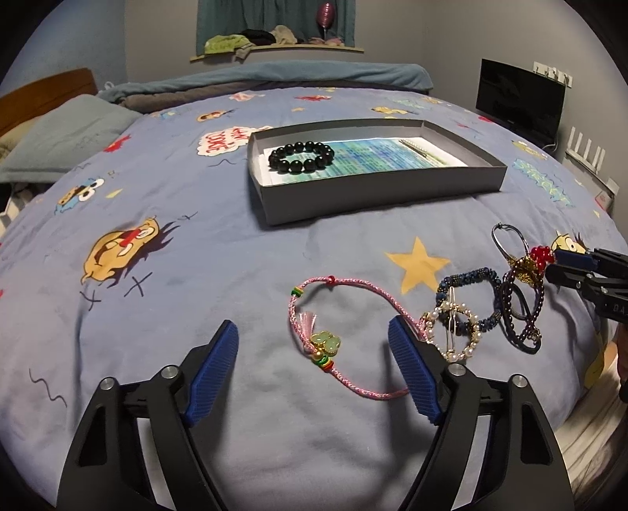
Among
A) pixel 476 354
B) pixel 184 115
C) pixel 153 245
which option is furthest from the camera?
pixel 184 115

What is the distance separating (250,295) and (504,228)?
236 millimetres

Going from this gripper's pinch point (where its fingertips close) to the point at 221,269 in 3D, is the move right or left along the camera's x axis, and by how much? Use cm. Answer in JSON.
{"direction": "left", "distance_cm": 6.1}

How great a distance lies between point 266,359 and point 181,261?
0.096 metres

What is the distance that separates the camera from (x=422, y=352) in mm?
81

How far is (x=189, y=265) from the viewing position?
153 mm

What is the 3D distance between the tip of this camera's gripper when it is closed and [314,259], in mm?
47

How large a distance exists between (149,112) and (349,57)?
1920mm

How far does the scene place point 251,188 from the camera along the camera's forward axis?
0.788 feet

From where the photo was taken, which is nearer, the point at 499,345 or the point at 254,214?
the point at 499,345

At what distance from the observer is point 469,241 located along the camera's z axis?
6.88 inches

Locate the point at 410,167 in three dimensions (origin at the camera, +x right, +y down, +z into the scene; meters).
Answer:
(0.121, -0.116, 0.271)

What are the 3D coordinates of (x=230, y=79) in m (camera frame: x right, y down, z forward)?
(-0.391, -0.838, 0.848)

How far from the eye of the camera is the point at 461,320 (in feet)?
0.438

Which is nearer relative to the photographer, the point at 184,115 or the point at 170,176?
the point at 170,176

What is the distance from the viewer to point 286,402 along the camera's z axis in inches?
4.03

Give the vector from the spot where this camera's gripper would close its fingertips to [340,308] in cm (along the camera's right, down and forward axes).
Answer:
(1.5, -0.7, 0.7)

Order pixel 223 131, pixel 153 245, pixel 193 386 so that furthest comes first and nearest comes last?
pixel 223 131
pixel 153 245
pixel 193 386

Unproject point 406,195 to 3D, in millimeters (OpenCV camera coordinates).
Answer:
(84, -59, 204)

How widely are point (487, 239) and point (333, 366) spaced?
173 mm

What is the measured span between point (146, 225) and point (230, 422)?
19.9 cm

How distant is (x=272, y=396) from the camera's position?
103 mm

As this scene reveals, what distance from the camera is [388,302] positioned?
0.462 feet

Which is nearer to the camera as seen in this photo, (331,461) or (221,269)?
(331,461)

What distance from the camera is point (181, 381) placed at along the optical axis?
6.6cm

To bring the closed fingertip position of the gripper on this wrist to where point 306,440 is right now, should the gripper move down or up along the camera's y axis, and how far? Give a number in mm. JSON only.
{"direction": "down", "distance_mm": 50}

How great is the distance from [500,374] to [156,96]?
137.8cm
